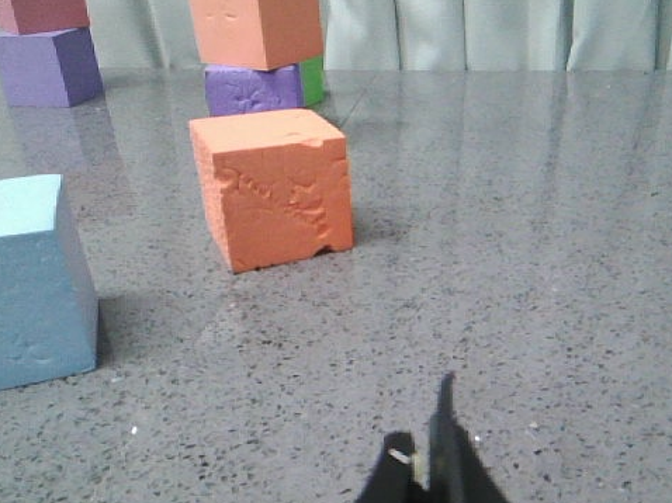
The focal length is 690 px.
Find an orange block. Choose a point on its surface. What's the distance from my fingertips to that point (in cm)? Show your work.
Where the fingertips would meet: pixel (432, 482), depth ~ 11.7 cm
Orange block: pixel (273, 172), depth ~ 31.8 cm
Forward = object depth - fingertip depth = 31.8 - 11.7 = 20.1 cm
Right of the fingertips ~ -6.8 cm
Down from the fingertips ~ -8.7 cm
Distance = sqrt(forward**2 + right**2 + down**2) = sqrt(20.1**2 + (-6.8)**2 + (-8.7)**2) = 22.9 cm
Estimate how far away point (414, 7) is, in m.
0.702
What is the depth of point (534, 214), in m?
0.391
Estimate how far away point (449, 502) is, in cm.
8.8
